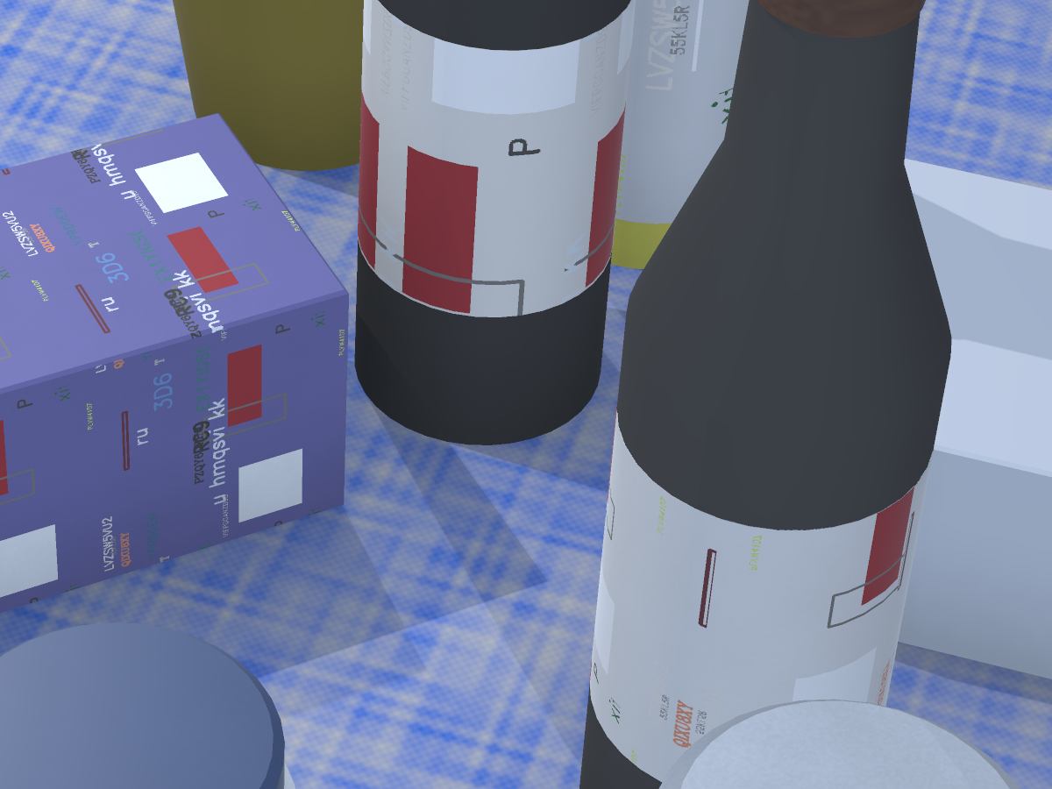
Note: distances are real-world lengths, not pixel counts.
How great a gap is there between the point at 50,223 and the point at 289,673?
4.43 inches

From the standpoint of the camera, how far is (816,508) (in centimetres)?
59.8

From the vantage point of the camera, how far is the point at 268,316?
0.71 m

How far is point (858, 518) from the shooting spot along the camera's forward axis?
604 millimetres

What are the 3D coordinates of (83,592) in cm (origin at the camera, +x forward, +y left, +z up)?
(74.0, 9.9, -4.4)

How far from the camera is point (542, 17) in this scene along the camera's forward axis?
0.70 meters

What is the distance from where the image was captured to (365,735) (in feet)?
2.34

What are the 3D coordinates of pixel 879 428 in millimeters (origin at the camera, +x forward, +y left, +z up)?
(590, -63, -6)

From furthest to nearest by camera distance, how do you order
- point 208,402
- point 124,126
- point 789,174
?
point 124,126 > point 208,402 > point 789,174

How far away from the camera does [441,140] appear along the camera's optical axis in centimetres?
72.5

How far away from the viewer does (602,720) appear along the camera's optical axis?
2.173 ft

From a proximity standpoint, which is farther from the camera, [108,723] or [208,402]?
[208,402]

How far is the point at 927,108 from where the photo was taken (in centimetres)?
89.1

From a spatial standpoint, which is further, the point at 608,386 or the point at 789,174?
the point at 608,386

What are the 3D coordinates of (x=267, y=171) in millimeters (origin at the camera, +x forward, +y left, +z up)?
(855, 67, 58)

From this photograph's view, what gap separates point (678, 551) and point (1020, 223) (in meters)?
0.18

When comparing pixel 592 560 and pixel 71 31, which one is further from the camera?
pixel 71 31

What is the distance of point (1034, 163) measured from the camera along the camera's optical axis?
2.873 ft

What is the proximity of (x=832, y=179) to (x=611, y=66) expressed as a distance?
0.17 m

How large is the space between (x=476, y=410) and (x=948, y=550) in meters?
0.12

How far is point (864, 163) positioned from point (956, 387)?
159 millimetres

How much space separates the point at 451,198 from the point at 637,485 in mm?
139

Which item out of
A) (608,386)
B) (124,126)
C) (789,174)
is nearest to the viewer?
(789,174)
